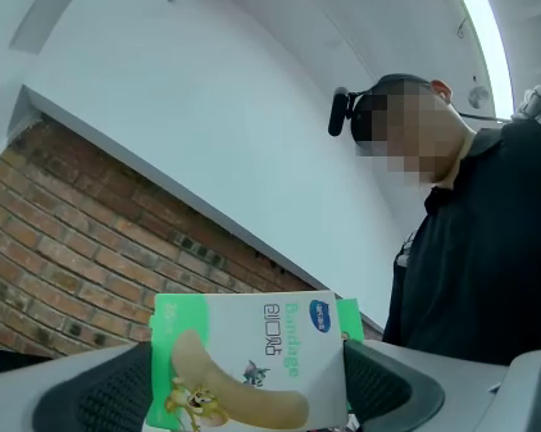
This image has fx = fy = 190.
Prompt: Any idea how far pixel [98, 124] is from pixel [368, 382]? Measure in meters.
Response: 0.722m.

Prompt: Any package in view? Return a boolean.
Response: True

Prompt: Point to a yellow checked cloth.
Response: No yellow checked cloth in view.

